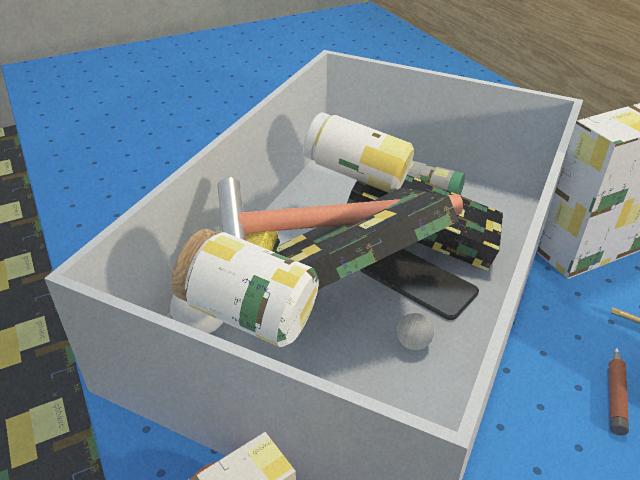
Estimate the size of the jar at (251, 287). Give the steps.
Actual size ≈ 13.3 cm
Endpoints: (178, 255), (309, 313)
Size in the image = √((309 − 178)² + (313 − 255)²) = 143 px
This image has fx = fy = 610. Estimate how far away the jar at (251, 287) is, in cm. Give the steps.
Depth = focal length × actual size / size in the image = 610 × 13.3 / 143 = 56.7 cm
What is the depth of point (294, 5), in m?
3.11
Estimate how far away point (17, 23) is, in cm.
248.4
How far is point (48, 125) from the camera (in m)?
1.13
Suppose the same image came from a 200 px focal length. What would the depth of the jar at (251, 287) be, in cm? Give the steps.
Depth = focal length × actual size / size in the image = 200 × 13.3 / 143 = 18.6 cm
